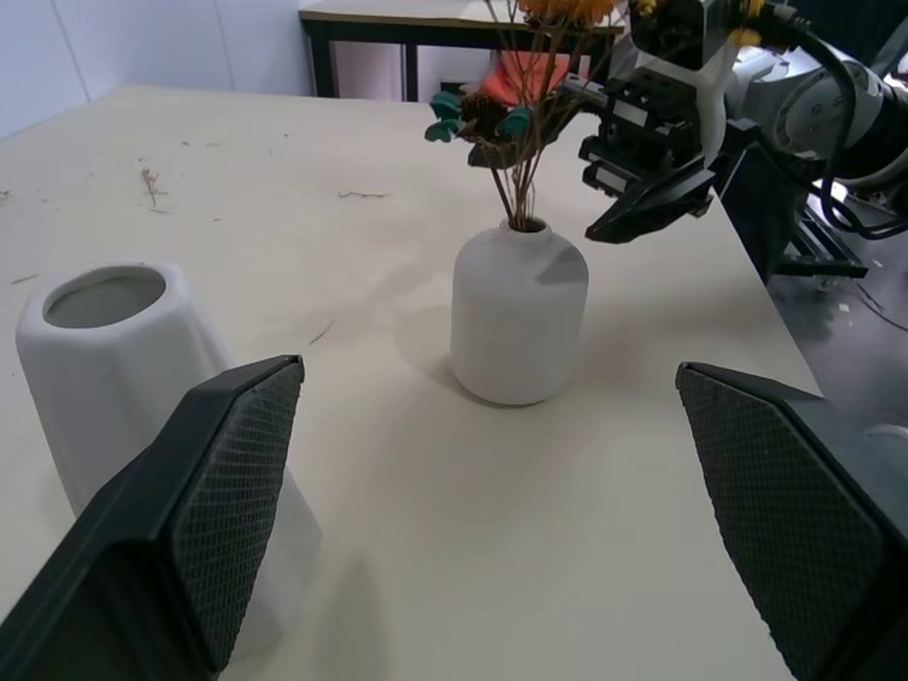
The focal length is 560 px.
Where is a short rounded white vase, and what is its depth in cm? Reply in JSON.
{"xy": [521, 283], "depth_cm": 26.8}
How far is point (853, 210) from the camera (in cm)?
39.1
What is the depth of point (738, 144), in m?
0.297
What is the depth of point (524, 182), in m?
0.248
